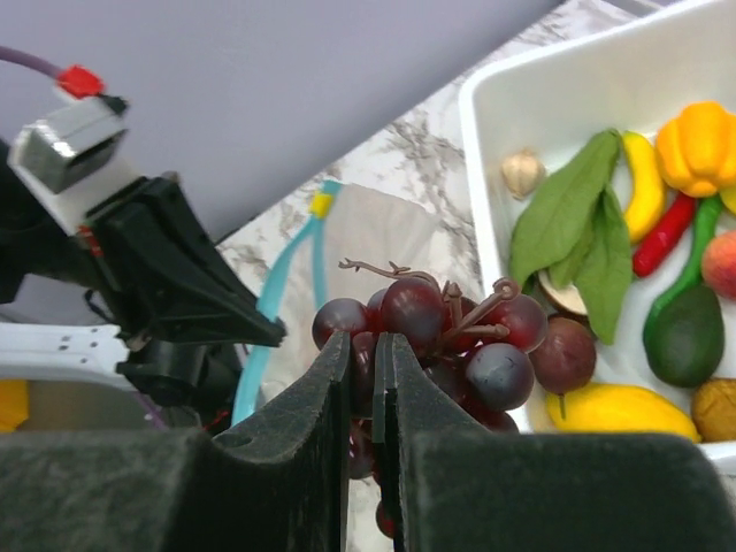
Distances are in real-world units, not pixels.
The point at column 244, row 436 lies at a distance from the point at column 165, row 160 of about 71 cm.
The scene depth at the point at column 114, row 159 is 29 cm.
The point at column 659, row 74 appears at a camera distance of 51 cm.
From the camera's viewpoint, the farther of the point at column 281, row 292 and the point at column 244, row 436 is the point at column 281, row 292.
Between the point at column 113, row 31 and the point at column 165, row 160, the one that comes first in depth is the point at column 113, row 31.
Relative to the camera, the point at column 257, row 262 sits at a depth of 74 cm.
